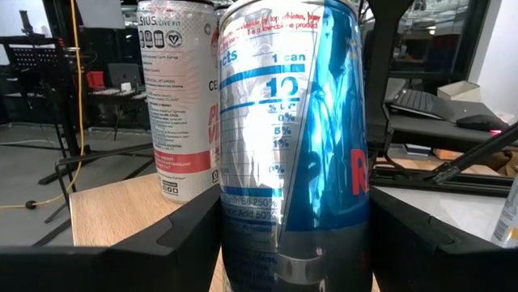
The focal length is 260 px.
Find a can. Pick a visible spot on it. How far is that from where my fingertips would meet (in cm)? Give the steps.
Where the fingertips would meet: pixel (285, 194), depth ≈ 11.0 cm
Can: pixel (294, 181), depth ≈ 7.5 cm
Forward = object depth - fingertip depth = 7.5 - 11.0 = -3.5 cm
Right of the fingertips ≈ -0.1 cm
Down from the fingertips ≈ -1.0 cm
Straight-line distance = √(forward² + right² + down²) = √((-3.5)² + (-0.1)² + (-1.0)²) = 3.6 cm
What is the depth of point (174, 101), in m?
0.188
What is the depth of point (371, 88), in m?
0.479
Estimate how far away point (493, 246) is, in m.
0.058
